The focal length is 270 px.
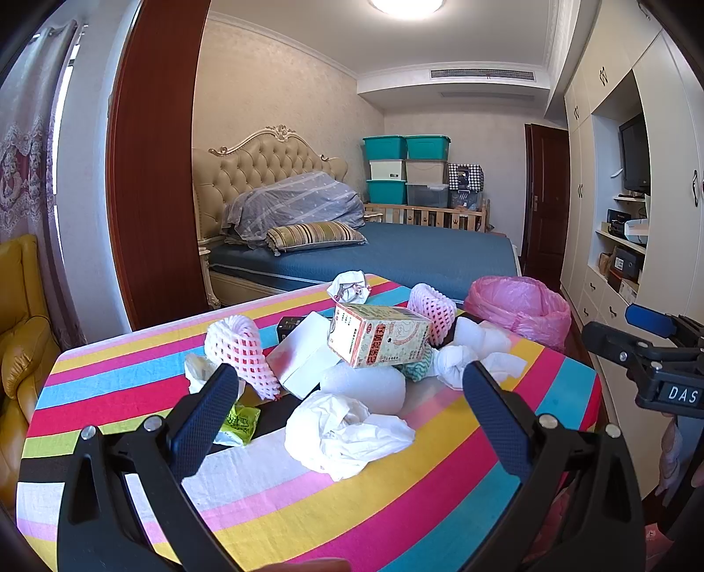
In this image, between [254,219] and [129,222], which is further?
[254,219]

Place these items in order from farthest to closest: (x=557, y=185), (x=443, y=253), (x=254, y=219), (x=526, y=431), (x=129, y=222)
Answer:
1. (x=557, y=185)
2. (x=254, y=219)
3. (x=443, y=253)
4. (x=129, y=222)
5. (x=526, y=431)

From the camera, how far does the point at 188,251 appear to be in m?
0.709

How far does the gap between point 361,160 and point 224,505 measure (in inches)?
157.74

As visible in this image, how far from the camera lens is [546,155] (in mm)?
2757

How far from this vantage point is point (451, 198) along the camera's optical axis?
10.547 feet

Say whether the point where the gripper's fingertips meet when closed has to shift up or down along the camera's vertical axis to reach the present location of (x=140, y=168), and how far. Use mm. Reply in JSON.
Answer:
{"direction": "up", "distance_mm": 364}

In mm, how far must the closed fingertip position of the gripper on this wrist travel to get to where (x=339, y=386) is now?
134

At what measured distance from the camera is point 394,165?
3.392 m

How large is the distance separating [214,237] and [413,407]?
1997 millimetres

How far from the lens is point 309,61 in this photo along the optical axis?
2342mm

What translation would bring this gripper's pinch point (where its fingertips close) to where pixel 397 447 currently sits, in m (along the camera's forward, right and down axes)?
(0.023, 0.030, 0.067)

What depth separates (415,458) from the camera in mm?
211

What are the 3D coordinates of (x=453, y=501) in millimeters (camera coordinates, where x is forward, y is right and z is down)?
(162, 84, 174)

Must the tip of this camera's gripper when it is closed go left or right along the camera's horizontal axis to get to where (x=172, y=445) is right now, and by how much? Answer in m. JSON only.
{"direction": "left", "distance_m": 0.052}

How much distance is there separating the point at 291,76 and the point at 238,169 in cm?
139.5

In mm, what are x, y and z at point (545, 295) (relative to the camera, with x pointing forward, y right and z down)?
(533, 465, 11)

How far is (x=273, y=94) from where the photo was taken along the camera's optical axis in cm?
210.1

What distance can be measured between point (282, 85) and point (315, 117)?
0.621 meters

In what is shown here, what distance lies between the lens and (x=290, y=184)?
1.954 m

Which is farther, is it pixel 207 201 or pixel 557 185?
pixel 557 185

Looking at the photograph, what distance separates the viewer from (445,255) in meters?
1.408

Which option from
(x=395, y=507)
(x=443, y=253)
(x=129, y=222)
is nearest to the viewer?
(x=395, y=507)

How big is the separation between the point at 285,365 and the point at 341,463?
0.463 ft

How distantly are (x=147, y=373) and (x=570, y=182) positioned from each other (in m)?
3.413

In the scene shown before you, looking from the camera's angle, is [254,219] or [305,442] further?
[254,219]

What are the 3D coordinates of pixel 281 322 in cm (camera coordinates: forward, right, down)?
(38.4, -10.1, 4.7)
